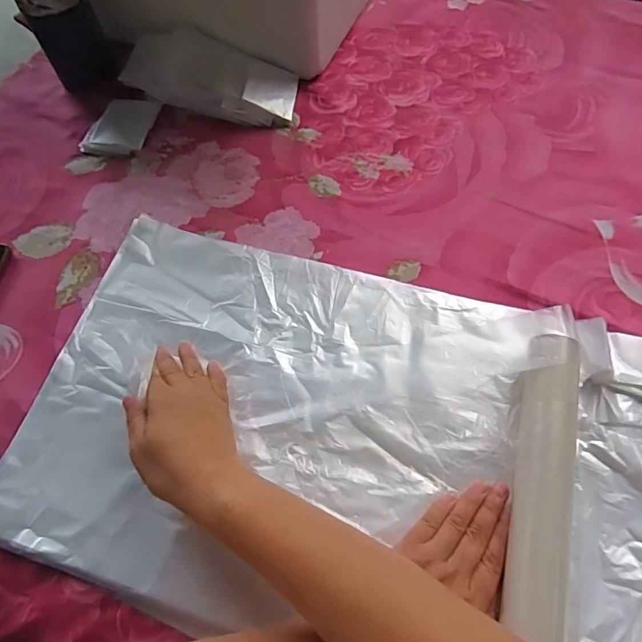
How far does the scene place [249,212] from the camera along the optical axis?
19.48 inches

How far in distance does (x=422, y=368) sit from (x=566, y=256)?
7.94 inches

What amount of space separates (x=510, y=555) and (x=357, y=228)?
0.32m

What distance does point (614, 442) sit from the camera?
353 mm

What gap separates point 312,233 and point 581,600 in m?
0.38

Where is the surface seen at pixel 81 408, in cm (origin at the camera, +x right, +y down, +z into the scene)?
(-20.5, 7.5, 38.6)

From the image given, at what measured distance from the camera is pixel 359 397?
1.250 feet

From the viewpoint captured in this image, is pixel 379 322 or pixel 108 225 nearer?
pixel 379 322

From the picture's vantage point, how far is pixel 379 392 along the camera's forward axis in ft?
1.26

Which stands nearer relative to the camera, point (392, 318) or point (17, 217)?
point (392, 318)

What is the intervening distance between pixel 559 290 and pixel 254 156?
14.36 inches

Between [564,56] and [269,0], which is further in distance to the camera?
[564,56]

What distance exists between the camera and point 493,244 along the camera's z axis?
1.524ft

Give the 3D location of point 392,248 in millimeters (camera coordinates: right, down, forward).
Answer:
(74, -75, 464)

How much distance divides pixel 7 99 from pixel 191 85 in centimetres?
26.7

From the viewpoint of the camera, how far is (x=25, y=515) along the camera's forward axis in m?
0.35

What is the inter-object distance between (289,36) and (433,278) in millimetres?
356

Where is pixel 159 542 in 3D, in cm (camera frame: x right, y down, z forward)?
(-12.2, 16.8, 34.1)

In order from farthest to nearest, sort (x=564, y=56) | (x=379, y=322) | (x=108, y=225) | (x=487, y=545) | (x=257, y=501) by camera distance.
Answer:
(x=564, y=56), (x=108, y=225), (x=379, y=322), (x=487, y=545), (x=257, y=501)

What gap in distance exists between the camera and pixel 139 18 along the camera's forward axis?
0.57m

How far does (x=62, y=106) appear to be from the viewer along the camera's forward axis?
1.938 ft

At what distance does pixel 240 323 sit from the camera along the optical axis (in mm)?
420

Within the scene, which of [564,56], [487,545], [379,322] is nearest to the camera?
[487,545]
